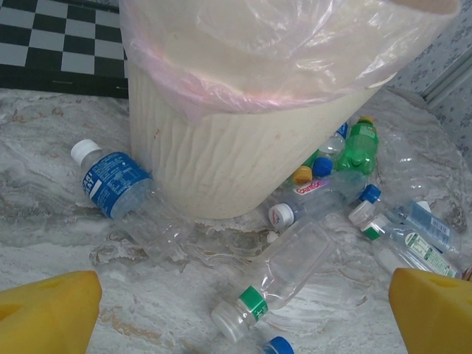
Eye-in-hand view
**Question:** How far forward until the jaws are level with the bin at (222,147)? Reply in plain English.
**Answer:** 0.166 m from the fingertips.

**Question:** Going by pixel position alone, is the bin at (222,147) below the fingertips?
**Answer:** No.

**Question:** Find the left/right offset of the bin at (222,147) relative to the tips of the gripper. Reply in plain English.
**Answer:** Best guess: 0.018 m to the left.

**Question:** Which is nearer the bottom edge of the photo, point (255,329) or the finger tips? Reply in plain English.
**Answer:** Point (255,329) is nearer the bottom of the photo than the finger tips.

